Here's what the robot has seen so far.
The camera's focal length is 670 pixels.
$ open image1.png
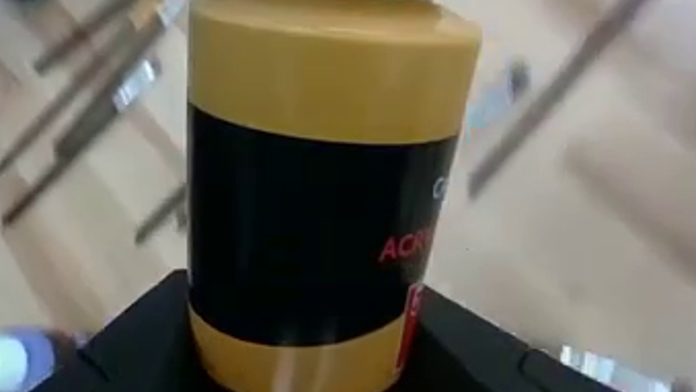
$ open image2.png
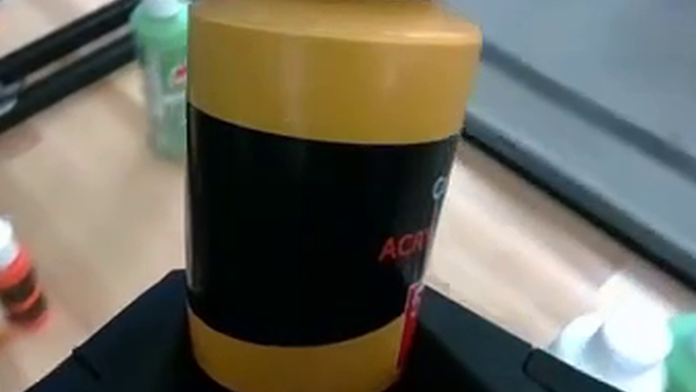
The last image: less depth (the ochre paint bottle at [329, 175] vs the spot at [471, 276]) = ochre paint bottle at [329, 175]
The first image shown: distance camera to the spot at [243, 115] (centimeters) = 6.9
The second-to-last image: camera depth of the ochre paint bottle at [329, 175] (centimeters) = 7.0
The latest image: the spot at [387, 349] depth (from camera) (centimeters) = 8.2
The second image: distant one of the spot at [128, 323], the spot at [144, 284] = spot at [144, 284]
